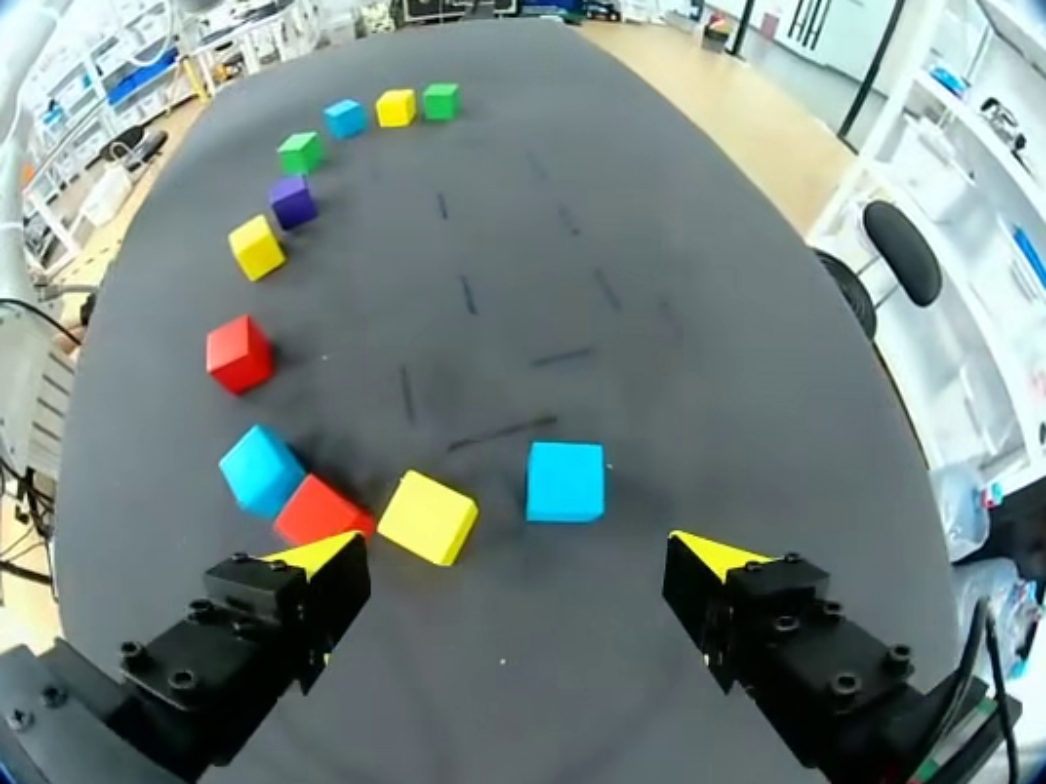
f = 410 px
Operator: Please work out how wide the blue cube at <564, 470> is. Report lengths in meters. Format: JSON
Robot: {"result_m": 0.031}
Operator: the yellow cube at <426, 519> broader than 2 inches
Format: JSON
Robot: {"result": false}
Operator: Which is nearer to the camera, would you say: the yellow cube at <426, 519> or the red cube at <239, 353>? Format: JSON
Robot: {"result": "yellow cube"}
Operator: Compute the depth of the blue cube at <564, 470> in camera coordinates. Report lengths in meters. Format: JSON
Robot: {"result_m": 0.167}
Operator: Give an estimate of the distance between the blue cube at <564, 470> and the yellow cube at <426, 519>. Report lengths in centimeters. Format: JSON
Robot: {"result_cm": 5.9}
